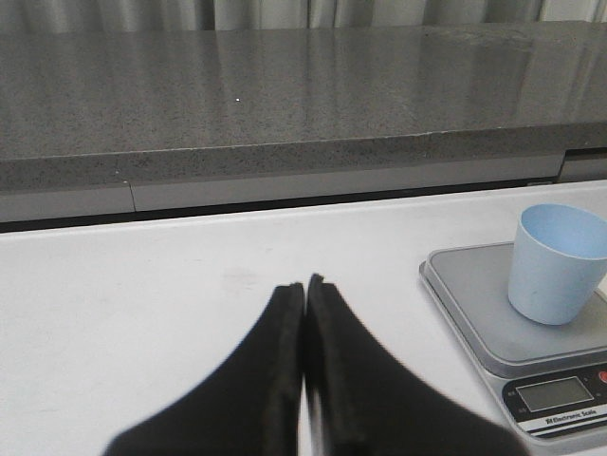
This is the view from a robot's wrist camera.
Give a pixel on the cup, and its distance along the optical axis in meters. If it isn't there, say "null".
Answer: (555, 262), 0.347 m
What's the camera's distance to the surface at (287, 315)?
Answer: 0.103 m
